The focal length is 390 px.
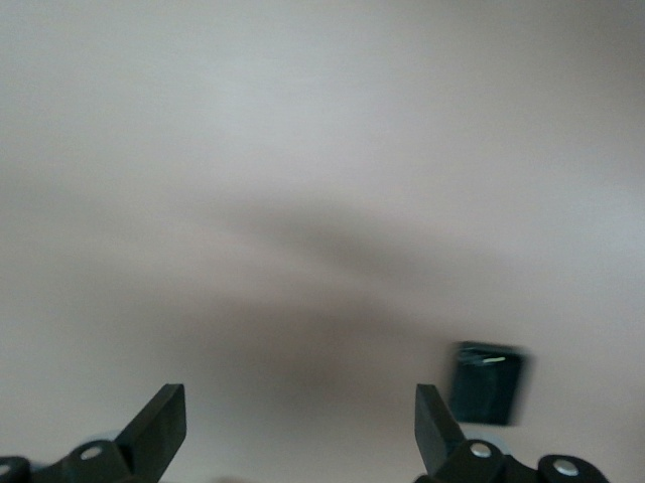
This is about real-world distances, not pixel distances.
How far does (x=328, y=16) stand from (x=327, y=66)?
0.04 m

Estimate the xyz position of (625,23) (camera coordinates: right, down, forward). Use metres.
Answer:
(0.245, -0.182, 0.318)

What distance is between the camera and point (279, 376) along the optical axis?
0.39 meters

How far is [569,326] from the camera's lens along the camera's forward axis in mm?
380

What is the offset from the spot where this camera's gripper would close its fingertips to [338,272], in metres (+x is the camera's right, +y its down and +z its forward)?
(0.022, -0.038, 0.200)

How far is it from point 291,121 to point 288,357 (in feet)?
0.73

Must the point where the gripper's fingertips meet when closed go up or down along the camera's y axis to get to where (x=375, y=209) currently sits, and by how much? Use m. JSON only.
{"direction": "up", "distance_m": 0.095}

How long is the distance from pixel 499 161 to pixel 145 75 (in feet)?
1.02

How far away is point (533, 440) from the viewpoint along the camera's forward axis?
0.41 m

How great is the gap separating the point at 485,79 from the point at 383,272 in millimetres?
187

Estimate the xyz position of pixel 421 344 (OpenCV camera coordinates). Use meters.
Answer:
(0.094, 0.097, 0.382)

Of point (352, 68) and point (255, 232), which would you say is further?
point (255, 232)

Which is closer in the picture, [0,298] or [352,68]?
[352,68]

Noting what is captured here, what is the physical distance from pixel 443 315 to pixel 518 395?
121mm

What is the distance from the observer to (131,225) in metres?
0.35

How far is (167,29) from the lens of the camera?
1.033ft

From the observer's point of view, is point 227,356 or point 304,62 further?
point 227,356

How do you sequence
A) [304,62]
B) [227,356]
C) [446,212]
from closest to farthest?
[304,62] → [446,212] → [227,356]

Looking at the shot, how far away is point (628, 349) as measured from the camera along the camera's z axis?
38.7 centimetres

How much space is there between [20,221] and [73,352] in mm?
132

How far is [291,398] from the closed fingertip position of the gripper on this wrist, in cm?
24.7

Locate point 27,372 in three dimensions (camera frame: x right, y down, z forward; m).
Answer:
(-0.292, 0.125, 0.380)

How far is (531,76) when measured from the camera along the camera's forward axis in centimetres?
32.7

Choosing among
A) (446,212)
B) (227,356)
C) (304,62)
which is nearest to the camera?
(304,62)

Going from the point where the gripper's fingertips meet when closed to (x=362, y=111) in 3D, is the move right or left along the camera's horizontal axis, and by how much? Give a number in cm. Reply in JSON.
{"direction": "right", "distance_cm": 4.1}

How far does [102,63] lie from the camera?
320 mm

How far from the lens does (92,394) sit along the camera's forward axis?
1.269 ft
